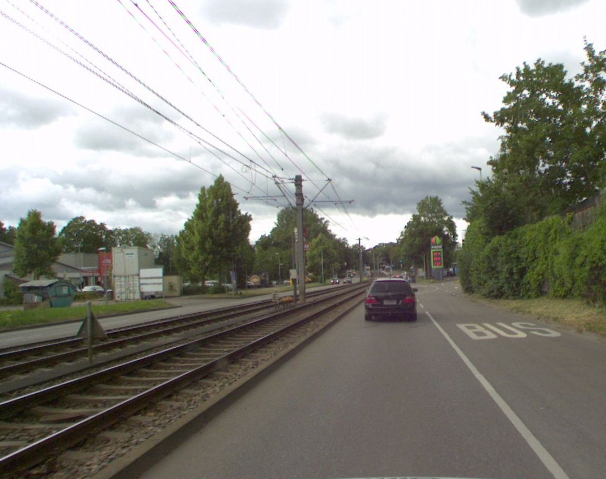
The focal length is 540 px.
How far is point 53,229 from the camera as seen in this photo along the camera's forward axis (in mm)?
67174

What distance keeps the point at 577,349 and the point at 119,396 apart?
814 cm

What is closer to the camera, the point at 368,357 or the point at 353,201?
the point at 368,357

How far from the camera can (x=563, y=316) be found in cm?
1483

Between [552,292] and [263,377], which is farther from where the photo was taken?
[552,292]

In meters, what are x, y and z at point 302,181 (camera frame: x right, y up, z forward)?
(0.26, 3.34, 32.78)

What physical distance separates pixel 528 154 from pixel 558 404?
2541cm

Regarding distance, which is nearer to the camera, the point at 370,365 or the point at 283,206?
the point at 370,365

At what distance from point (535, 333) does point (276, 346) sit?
6.47 m

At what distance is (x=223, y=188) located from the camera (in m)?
56.8

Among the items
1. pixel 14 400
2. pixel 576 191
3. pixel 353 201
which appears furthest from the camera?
pixel 353 201

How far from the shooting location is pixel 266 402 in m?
6.74

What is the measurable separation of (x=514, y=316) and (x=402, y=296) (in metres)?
4.31

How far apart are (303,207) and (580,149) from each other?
15.8 m

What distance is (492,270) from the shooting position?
1035 inches

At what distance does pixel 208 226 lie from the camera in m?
54.9

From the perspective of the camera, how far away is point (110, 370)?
10.1 meters

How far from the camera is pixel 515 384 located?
6998 mm

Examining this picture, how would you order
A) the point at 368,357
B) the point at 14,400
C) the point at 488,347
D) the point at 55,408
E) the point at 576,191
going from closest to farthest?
the point at 55,408
the point at 14,400
the point at 368,357
the point at 488,347
the point at 576,191

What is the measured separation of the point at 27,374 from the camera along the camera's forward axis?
10.2 meters

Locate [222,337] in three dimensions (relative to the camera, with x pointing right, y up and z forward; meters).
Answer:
(-1.93, -2.50, 14.27)

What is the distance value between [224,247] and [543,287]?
3814 cm

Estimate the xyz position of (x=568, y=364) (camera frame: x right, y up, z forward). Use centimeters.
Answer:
(436, -202, 818)
